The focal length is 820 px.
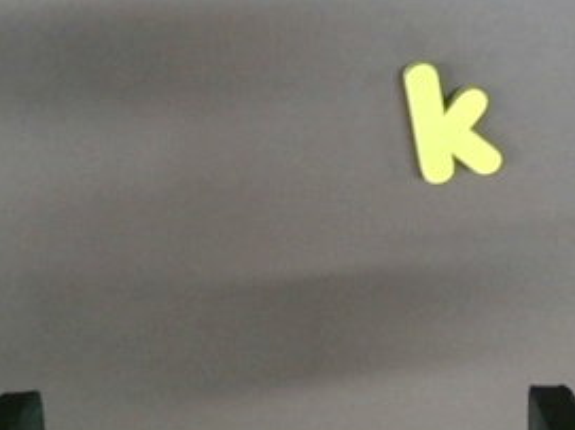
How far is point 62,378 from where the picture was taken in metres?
0.250

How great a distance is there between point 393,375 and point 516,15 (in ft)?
0.362

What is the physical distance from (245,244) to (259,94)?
0.043m

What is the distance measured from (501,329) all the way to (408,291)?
0.030m

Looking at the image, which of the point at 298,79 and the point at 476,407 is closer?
the point at 298,79

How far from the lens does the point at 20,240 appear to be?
0.237 metres

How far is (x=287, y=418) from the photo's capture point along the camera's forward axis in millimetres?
253

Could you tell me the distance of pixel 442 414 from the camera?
0.252 metres

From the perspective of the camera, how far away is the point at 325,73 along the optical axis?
0.221 metres

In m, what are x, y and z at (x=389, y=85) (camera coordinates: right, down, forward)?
(0.028, -0.036, 0.222)

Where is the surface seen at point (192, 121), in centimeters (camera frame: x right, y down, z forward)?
(-2.6, -2.6, 22.6)

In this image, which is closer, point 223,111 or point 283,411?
point 223,111

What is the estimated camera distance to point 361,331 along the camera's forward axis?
244mm

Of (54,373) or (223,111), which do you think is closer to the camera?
(223,111)

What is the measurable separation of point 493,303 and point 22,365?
0.137 metres

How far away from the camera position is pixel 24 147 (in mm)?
229

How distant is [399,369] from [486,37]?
0.329 ft

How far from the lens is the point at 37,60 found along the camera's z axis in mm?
222

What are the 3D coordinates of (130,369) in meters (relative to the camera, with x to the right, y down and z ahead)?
(-0.045, 0.044, 0.249)

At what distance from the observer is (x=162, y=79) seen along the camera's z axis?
22.3cm

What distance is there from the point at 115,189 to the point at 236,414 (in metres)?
0.076
